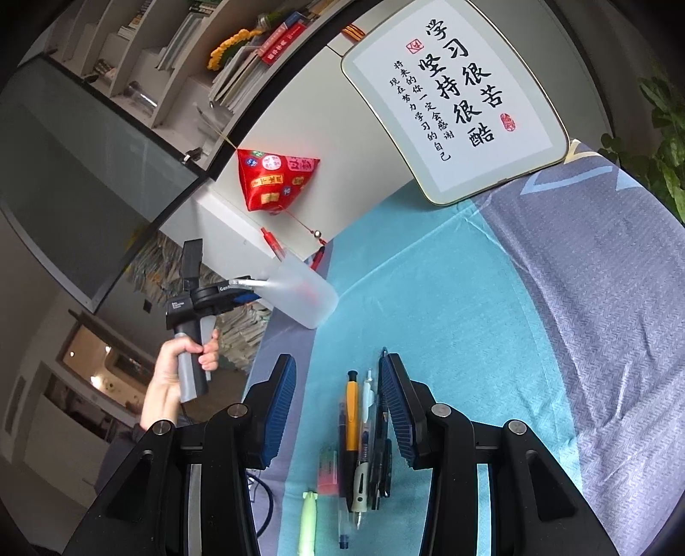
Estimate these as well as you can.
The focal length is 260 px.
Estimate the camera's range to the surface at (394, 415).
A: 0.092 m B: 0.146 m
-> A
which one closer to camera, the surface at (317, 296) or the surface at (491, 152)?
A: the surface at (317, 296) B: the surface at (491, 152)
-> B
Find the distance between the surface at (430, 109) and the surface at (472, 126).
A: 0.050 m B: 0.026 m
-> A
Say the depth of the surface at (342, 486).
A: 0.165 m B: 0.235 m
-> A
Could you check which is nearer to the camera, the surface at (472, 126) or the surface at (119, 268)?
A: the surface at (472, 126) B: the surface at (119, 268)
-> A
Please compute the straight-line distance between the surface at (342, 486) and the surface at (119, 268).
A: 2.790 m B: 0.588 m C: 1.281 m D: 6.079 m
-> B
